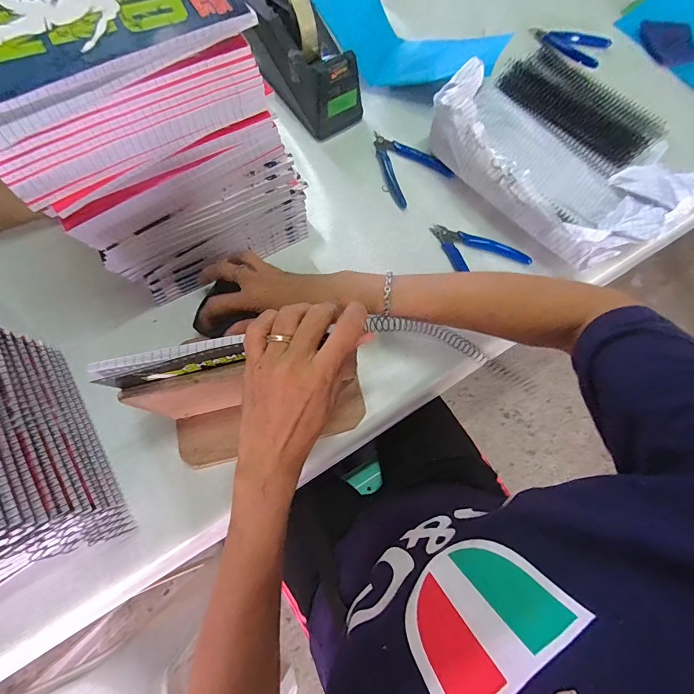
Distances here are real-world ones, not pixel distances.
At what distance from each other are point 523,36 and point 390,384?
0.584 m

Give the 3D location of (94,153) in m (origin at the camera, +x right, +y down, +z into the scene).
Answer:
(-0.186, -0.142, 0.278)

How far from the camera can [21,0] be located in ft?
0.838

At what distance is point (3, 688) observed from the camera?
90.4 cm

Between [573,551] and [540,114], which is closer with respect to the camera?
[573,551]

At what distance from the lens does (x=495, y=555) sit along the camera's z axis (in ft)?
0.900

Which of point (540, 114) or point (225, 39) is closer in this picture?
point (225, 39)

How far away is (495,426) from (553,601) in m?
0.987

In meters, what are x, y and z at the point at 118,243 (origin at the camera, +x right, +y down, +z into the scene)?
(-0.210, -0.095, 0.348)

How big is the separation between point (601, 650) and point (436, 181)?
18.93 inches

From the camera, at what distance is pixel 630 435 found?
25.8 cm

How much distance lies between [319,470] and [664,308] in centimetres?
127.6

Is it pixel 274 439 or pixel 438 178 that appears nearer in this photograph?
pixel 274 439

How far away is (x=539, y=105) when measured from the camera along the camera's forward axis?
0.527m

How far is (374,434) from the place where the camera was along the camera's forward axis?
43.6 centimetres

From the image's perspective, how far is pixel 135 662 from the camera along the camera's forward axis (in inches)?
22.06

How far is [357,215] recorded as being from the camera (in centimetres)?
49.4

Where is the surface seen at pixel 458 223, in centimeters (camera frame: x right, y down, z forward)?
(14.3, -15.9, 48.7)

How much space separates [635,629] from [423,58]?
0.635 metres

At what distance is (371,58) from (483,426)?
3.142ft

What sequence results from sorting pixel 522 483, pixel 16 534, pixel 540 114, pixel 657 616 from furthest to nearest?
pixel 522 483
pixel 540 114
pixel 16 534
pixel 657 616

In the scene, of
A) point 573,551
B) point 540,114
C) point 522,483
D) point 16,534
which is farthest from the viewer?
point 522,483

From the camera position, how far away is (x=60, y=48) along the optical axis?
9.72 inches
